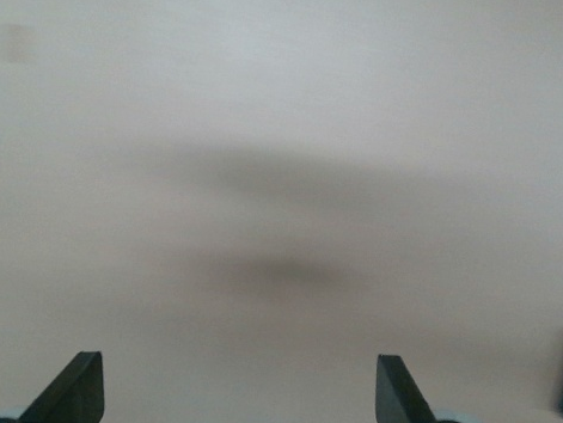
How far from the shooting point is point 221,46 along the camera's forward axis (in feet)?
1.17

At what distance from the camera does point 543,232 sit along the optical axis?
395 mm

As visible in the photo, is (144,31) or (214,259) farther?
(214,259)

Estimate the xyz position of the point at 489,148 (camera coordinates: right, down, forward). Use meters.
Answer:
(0.169, -0.051, 0.377)

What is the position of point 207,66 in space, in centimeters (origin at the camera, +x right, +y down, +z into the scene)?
(-5.9, -11.6, 36.2)

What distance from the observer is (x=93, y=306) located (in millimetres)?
412

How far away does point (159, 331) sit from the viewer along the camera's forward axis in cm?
41.8

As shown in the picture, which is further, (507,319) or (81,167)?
(507,319)

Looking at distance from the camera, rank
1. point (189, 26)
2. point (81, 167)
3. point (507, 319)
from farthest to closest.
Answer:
1. point (507, 319)
2. point (81, 167)
3. point (189, 26)

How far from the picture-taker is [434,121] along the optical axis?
372 millimetres

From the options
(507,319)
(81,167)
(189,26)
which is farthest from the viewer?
(507,319)

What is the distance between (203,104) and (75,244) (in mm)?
166

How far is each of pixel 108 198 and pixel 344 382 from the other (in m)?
0.27

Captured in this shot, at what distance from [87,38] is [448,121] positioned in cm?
29.6

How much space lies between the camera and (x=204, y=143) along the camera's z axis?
0.38 m

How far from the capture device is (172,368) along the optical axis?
42.7 cm

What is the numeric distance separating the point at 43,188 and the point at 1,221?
50 millimetres

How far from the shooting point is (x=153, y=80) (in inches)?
14.35

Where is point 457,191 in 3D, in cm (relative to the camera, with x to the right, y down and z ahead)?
(14.5, -1.7, 38.6)

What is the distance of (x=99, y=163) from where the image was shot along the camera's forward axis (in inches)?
15.00

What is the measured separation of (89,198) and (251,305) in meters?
0.17

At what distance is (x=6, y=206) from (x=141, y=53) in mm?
177

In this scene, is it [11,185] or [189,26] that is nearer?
[189,26]
